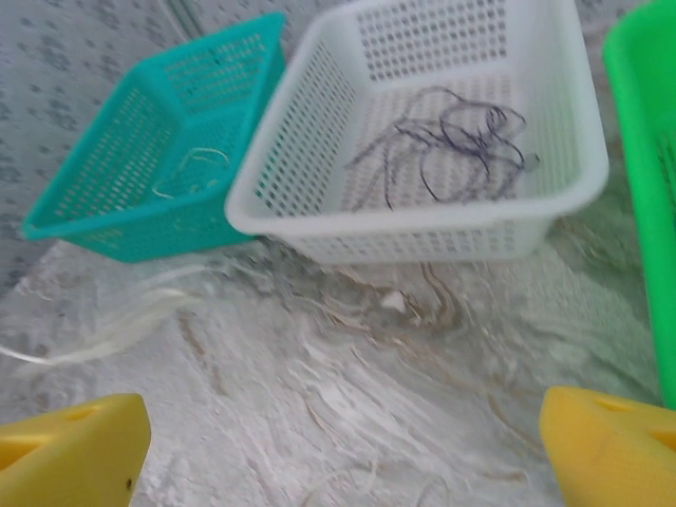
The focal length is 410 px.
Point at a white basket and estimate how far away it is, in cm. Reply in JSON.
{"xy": [514, 53], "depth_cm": 46.1}
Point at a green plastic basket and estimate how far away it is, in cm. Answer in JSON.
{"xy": [639, 52], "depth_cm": 31.7}
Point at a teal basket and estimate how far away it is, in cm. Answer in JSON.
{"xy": [137, 194], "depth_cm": 55.8}
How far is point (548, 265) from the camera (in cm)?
32.1
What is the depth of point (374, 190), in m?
0.426
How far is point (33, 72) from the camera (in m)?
0.593
